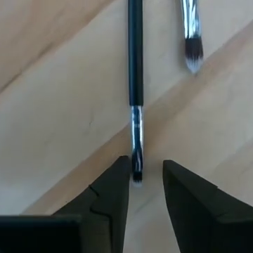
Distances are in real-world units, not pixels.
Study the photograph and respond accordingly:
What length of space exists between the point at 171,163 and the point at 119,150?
0.02 metres

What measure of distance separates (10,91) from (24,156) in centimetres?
2.7

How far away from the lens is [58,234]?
3.5 centimetres

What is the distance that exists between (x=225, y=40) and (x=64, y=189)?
0.304 feet

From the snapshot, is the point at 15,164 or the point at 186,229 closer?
the point at 186,229

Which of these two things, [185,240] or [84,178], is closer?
[185,240]

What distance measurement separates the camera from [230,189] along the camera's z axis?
0.353 feet

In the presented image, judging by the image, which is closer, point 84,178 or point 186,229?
point 186,229

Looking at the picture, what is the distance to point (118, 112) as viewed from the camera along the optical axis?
0.10 metres

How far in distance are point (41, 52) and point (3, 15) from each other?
0.02m

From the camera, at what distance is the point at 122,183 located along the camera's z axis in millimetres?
81

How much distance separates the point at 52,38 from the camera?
0.09 meters

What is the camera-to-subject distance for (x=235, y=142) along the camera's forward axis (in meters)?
0.10

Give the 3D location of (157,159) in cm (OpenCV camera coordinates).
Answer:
(1.4, 1.5, 10.1)

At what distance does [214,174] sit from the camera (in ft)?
0.34

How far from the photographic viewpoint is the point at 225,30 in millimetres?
91

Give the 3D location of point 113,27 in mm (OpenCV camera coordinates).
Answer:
(-5, -38, 87)

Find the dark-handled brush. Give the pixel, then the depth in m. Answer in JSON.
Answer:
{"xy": [136, 64], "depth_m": 0.089}
